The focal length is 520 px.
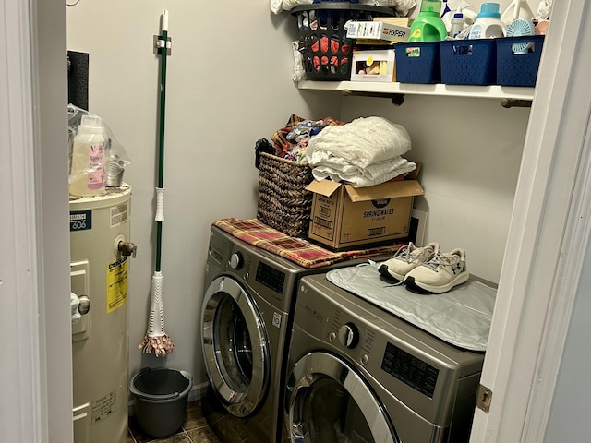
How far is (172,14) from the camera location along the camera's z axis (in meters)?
2.05

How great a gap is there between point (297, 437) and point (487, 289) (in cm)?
78

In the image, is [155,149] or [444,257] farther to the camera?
[155,149]

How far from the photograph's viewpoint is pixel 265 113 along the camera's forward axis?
2.38 metres

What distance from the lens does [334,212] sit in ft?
6.31

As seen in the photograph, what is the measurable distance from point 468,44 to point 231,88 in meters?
1.04

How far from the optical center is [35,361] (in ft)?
1.87

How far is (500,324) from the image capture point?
919mm

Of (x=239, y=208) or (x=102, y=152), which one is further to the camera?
(x=239, y=208)

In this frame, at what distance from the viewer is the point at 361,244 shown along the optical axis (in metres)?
2.01

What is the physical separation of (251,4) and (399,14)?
621 millimetres

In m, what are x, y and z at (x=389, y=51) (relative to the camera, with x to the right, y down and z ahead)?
(0.35, -0.64, 1.95)

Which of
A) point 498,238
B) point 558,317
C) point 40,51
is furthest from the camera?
point 498,238

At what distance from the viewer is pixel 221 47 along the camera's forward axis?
2.20 meters

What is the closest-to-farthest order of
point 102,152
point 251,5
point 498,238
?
point 102,152 → point 498,238 → point 251,5

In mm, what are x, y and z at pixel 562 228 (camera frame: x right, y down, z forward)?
(416, 11, 814)

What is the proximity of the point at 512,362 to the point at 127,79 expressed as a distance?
171cm

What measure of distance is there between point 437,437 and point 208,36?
1.72 m

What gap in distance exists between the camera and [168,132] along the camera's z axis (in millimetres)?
2156

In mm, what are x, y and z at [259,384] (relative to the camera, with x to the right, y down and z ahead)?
(-126, 578, 1855)

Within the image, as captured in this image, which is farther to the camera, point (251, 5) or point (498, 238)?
point (251, 5)

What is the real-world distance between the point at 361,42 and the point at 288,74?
17.5 inches

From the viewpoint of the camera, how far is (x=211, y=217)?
236cm
